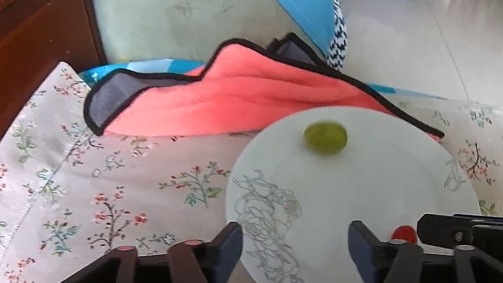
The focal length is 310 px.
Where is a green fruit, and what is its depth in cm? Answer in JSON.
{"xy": [325, 138], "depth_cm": 27.5}
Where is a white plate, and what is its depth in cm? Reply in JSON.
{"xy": [295, 200], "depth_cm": 23.8}
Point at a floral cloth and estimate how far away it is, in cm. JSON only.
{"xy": [59, 195], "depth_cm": 21.9}
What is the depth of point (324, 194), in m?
0.24
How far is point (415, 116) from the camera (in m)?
0.33
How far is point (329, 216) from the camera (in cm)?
23.2
